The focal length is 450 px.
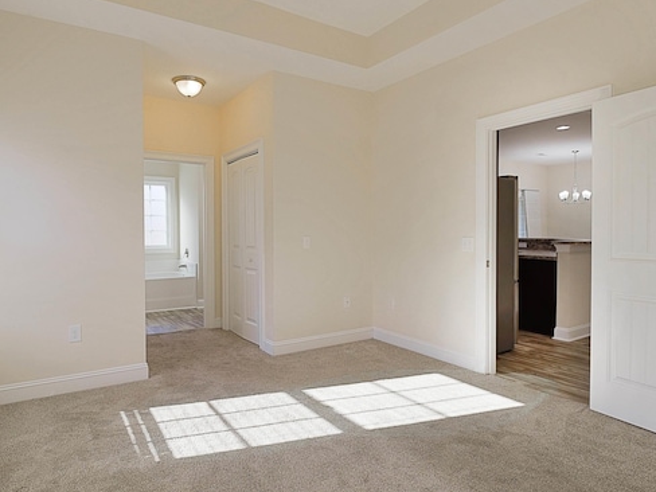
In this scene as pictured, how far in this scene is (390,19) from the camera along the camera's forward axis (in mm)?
3892

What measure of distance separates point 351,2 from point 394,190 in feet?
6.03

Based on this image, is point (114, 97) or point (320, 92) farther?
point (320, 92)

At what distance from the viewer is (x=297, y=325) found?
450cm

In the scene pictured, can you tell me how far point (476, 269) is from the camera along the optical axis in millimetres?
3876

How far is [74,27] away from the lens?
3194 millimetres

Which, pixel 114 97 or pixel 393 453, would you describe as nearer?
pixel 393 453

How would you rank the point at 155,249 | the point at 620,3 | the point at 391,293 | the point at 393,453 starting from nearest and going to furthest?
the point at 393,453 < the point at 620,3 < the point at 391,293 < the point at 155,249

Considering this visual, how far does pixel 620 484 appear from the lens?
2204mm

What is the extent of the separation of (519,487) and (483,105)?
284cm

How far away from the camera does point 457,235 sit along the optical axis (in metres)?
4.04

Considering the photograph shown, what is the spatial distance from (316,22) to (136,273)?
2657 millimetres

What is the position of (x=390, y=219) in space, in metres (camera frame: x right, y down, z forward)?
(0.65, -0.28, 4.76)

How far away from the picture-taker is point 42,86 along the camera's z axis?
10.1 ft

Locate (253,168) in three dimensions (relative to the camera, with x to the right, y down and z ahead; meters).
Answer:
(-0.80, -0.83, 4.70)

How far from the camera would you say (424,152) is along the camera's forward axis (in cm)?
434

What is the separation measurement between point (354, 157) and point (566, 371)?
2823 millimetres

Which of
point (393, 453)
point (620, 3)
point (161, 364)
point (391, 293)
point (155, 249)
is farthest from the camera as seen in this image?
point (155, 249)

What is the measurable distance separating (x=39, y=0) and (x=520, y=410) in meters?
4.21

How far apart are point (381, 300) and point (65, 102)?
3503 millimetres

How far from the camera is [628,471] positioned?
232 cm

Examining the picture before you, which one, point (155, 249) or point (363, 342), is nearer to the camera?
point (363, 342)

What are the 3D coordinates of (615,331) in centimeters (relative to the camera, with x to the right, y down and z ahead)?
(181, 54, 296)
